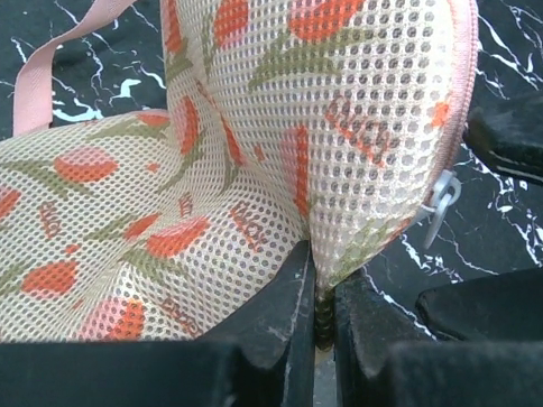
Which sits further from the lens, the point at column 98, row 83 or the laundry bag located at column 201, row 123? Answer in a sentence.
As for the laundry bag located at column 201, row 123 and the point at column 98, row 83, the farther away is the point at column 98, row 83.
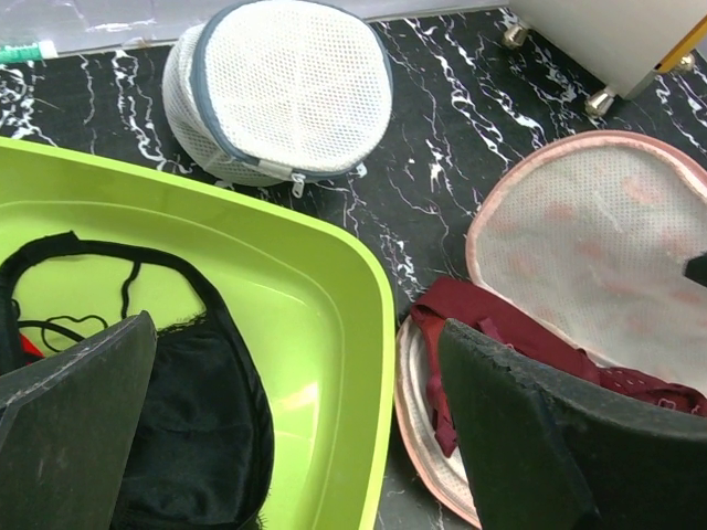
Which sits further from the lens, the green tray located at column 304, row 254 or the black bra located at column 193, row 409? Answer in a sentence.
As for the black bra located at column 193, row 409 and the green tray located at column 304, row 254, the farther away is the green tray.
